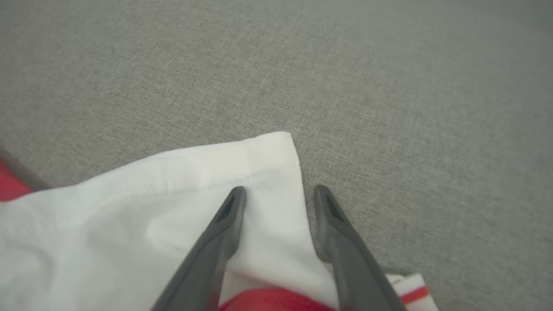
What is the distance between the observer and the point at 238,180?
0.335ft

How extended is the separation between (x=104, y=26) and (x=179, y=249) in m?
0.178

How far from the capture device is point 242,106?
0.368 ft

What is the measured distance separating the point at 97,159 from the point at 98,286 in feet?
0.213

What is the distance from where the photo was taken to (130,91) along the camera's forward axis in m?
0.126

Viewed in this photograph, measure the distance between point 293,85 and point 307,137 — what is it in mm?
32

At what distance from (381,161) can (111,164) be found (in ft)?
0.444

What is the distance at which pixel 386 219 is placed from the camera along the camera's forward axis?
87 mm

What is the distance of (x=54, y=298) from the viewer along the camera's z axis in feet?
0.286

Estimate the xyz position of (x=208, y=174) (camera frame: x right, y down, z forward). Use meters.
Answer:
(-0.032, 0.001, 0.104)

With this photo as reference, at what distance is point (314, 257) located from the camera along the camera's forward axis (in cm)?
9.1

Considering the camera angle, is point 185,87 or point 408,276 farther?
point 185,87

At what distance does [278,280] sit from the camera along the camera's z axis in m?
0.087

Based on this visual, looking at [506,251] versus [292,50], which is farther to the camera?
[292,50]

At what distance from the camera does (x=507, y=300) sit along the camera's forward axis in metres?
0.073

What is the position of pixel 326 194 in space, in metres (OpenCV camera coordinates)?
(0.022, 0.009, 0.091)

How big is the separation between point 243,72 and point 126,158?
0.257ft

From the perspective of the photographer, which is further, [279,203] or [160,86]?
[160,86]

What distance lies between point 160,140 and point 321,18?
12.0cm

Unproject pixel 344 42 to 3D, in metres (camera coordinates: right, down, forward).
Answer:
(0.040, -0.074, 0.120)

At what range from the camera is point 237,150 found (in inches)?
4.16
